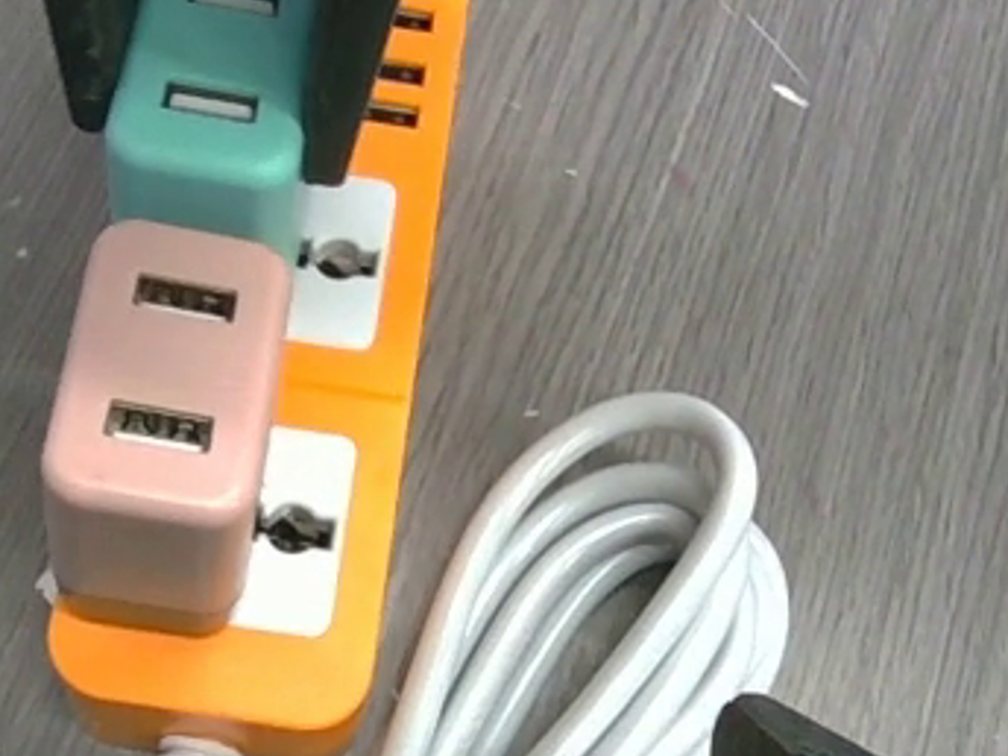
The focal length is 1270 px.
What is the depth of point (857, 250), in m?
0.26
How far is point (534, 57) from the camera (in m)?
0.27
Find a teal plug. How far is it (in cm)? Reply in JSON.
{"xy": [203, 127], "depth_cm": 16.4}
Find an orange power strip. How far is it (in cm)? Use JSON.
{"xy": [265, 690], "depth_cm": 18.4}
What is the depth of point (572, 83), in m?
0.27
